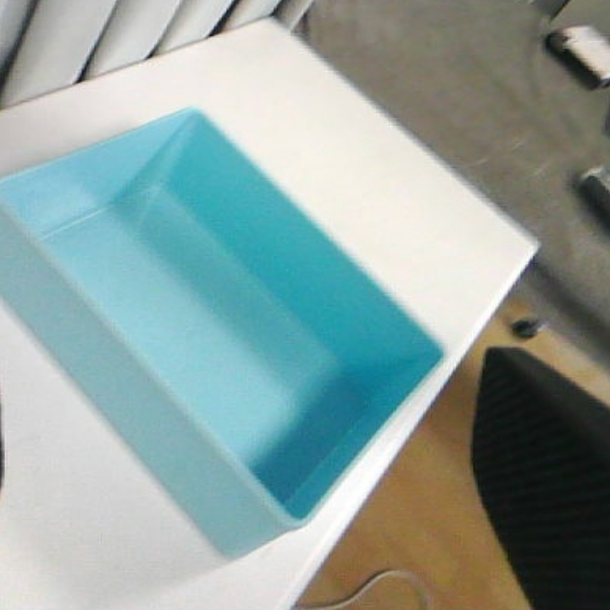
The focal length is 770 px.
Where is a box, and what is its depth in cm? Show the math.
Position in the image: (249, 360)
Endpoints: (96, 407), (295, 208)
Size in the image = sqrt((295 - 96)^2 + (407 - 208)^2) = 281 px
Actual size: about 24.3 cm
Depth = focal length * actual size / size in the image = 770 * 24.3 / 281 = 66.6 cm
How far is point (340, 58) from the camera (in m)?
1.093
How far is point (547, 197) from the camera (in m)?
1.095
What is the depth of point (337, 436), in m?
0.664
